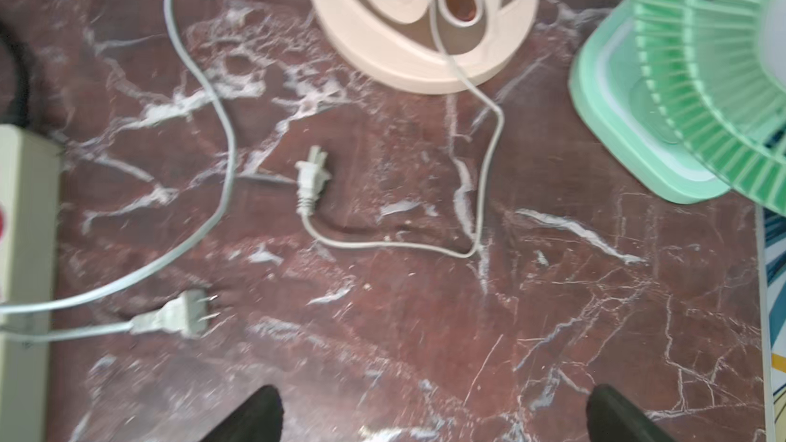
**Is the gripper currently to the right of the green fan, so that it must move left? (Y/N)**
N

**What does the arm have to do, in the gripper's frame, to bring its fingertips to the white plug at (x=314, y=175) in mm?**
left: 96 mm, up: 6 mm, forward: 173 mm

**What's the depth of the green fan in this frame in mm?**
143 mm

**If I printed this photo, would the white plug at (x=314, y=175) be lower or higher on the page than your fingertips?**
higher

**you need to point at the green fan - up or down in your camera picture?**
up

